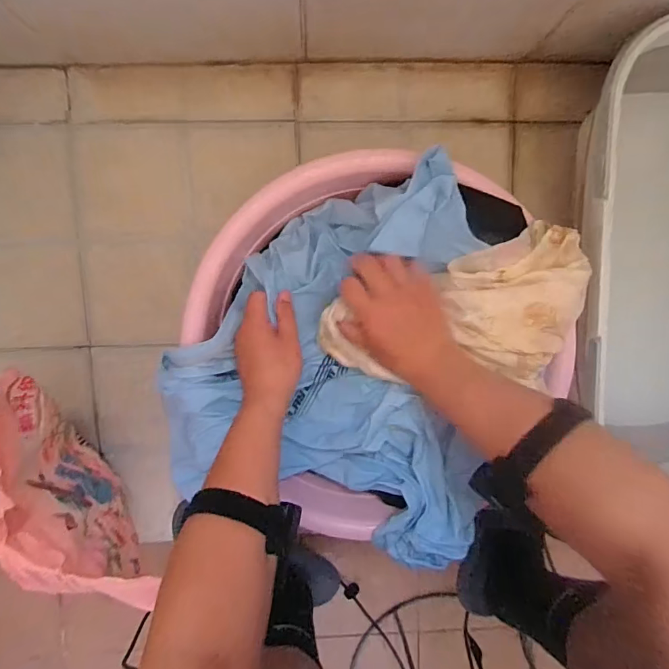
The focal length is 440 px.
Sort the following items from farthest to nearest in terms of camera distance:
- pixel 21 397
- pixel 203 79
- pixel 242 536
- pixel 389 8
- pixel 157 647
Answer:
pixel 203 79, pixel 389 8, pixel 21 397, pixel 242 536, pixel 157 647

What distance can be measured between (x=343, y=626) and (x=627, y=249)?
76.9 centimetres

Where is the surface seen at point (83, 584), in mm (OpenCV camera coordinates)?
(-185, 184, 327)

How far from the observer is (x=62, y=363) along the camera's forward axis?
601 millimetres

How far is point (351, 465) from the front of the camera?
501 millimetres

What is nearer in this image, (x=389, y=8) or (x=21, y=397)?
(x=21, y=397)

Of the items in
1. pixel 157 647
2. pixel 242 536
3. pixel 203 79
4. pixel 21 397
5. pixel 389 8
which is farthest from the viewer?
pixel 203 79

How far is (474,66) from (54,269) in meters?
0.640

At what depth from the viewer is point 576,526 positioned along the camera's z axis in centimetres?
29.7

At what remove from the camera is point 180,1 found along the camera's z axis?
1.647 feet

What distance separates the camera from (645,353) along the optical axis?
681 mm

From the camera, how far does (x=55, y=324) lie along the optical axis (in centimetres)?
62.1

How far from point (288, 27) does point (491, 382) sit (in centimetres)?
45.7

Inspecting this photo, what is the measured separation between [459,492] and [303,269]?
0.956 ft

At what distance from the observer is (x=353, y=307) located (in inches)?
17.30

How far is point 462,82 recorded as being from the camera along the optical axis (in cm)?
60.5

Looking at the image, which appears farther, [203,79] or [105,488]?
[203,79]

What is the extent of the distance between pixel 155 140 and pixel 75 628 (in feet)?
2.588

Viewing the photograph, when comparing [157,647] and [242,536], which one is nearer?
[157,647]

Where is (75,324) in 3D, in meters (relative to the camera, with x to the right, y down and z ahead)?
(-0.363, -0.014, 0.621)

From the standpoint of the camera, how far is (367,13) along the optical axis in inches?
19.22

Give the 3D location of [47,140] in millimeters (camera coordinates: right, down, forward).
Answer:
(-371, -251, 572)

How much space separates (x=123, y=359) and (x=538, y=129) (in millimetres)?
665
